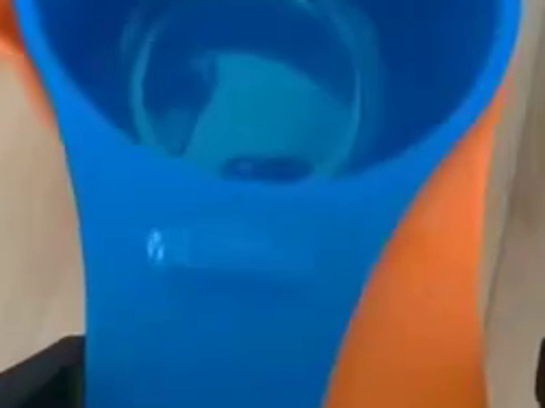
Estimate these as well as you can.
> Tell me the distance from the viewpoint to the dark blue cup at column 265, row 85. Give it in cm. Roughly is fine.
Measured from the camera, the dark blue cup at column 265, row 85 is 13 centimetres away.
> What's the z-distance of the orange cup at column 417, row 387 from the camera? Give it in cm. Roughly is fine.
The z-distance from the camera to the orange cup at column 417, row 387 is 10 centimetres.
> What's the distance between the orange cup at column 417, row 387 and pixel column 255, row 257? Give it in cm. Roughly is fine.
The actual distance between the orange cup at column 417, row 387 and pixel column 255, row 257 is close to 3 centimetres.
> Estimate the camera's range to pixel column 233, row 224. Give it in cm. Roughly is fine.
Pixel column 233, row 224 appears at a camera distance of 9 centimetres.
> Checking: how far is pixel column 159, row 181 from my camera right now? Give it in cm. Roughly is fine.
Pixel column 159, row 181 appears at a camera distance of 9 centimetres.
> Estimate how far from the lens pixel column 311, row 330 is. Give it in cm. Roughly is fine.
Judging by eye, pixel column 311, row 330 is 9 centimetres from the camera.
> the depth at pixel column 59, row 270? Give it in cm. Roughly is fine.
In this image, the depth of pixel column 59, row 270 is roughly 16 centimetres.
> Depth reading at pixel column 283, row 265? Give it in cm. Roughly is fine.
The camera sees pixel column 283, row 265 at a depth of 9 centimetres.
